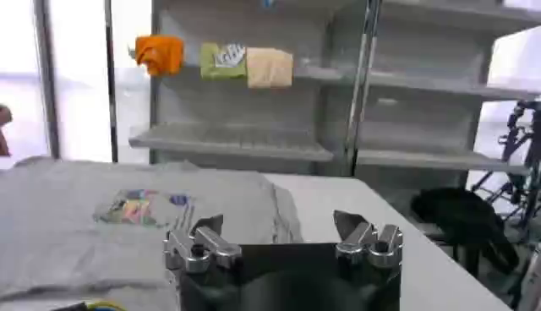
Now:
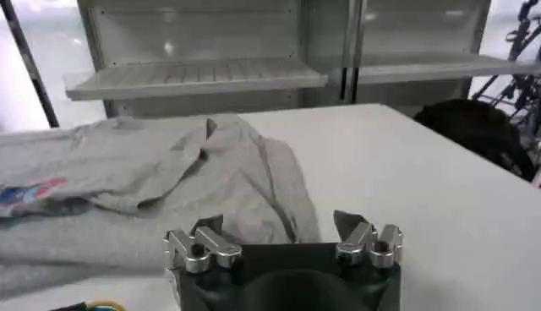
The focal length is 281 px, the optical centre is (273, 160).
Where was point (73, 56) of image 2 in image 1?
[134, 111]
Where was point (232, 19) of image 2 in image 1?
[263, 100]
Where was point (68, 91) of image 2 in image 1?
[130, 139]
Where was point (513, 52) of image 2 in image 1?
[505, 154]
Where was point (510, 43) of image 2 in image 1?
[502, 145]
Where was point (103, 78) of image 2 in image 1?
[156, 132]
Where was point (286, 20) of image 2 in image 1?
[307, 106]
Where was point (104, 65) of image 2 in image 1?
[157, 122]
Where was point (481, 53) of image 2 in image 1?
[475, 151]
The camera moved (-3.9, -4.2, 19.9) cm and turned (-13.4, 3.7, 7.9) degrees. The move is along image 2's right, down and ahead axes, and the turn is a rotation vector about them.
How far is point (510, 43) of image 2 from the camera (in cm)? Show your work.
Match in image 1: (502, 145)
Lens distortion: small
Corrected for the turn = (502, 145) rotated by (13.4, -3.7, -7.9) degrees = (476, 49)
Parallax in x = 476 - 510 = -34 px
Pixels from centre = 476 - 273 = 203 px
Depth = (focal length * move right - pixels from centre * move ahead) / parallax = (281 * (-3.9) - 203 * 19.9) / (-34) = (-1095.9 - 4039.7) / (-34) = -5135.6 / (-34) = 151.0 cm
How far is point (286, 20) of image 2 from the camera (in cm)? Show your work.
Match in image 1: (307, 106)
Lens distortion: small
Corrected for the turn = (307, 106) rotated by (13.4, -3.7, -7.9) degrees = (278, 31)
Parallax in y = 31 - 20 = 11 px
Pixels from centre = 31 - 160 = -129 px
Depth = (focal length * move down - pixels from centre * move ahead) / parallax = (281 * (-4.2) - (-129) * 19.9) / 11 = (-1180.2 - (-2567.1)) / 11 = 1386.9 / 11 = 126.1 cm
